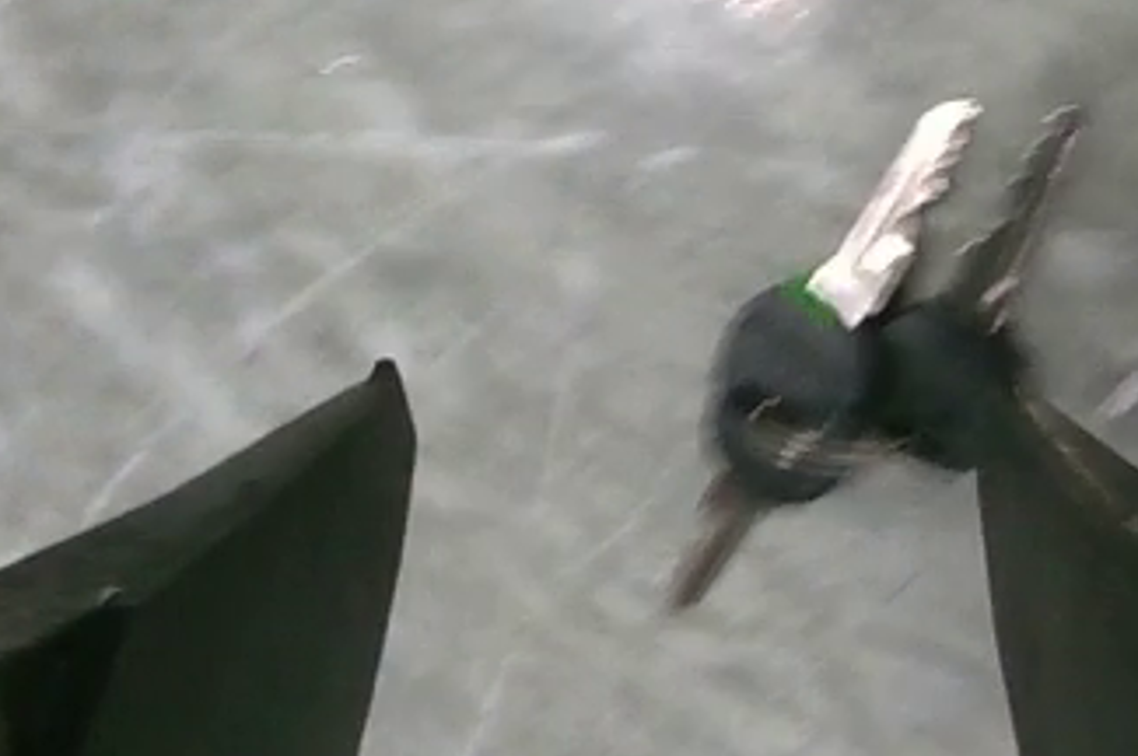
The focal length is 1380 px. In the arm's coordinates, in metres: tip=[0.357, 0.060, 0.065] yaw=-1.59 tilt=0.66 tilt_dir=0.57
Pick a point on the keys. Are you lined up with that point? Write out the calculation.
Keys: pixel (856, 351)
Spot straight below the gripper: (830, 283)
Gap right in the picture: about 0.005 m
Gap up in the picture: about -0.008 m
Picture right, in the arm's axes = (cos(yaw), sin(yaw)) = (cos(-1.59), sin(-1.59)) = (-0.019, -1.000)
Picture up, in the arm's axes = (-sin(yaw), cos(yaw)) = (1.000, -0.019)
Move = gap right * picture right + gap up * picture up = 0.005 * (-0.019, -1.000) + (-0.008) * (1.000, -0.019) = (-0.008, -0.005) m
Goal = tip + move = (0.357, 0.060) + (-0.008, -0.005) = (0.349, 0.055) m
Distance to move = sqrt((-0.008)^2 + (-0.005)^2) = 0.009 m
Lined up (within 0.02 m)? 0.009 < 0.02, so yes
